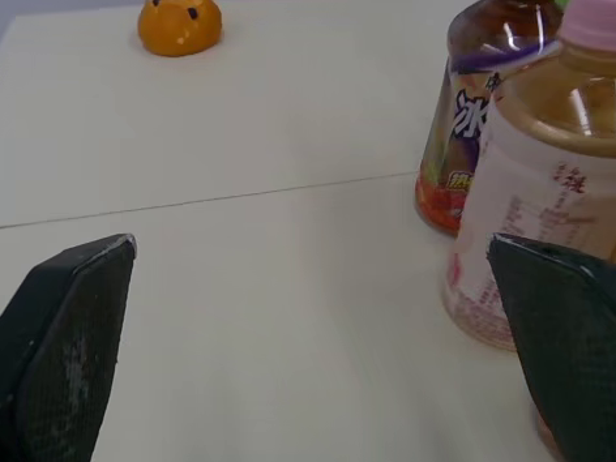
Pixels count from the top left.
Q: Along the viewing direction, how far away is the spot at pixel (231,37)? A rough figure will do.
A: Around 52 centimeters.
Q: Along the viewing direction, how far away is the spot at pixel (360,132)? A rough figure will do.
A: Around 39 centimeters.
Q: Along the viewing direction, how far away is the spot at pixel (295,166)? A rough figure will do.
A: Around 35 centimeters.
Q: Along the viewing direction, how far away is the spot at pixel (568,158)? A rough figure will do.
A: Around 18 centimeters.
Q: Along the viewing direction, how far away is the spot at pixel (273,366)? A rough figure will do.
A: Around 24 centimeters.
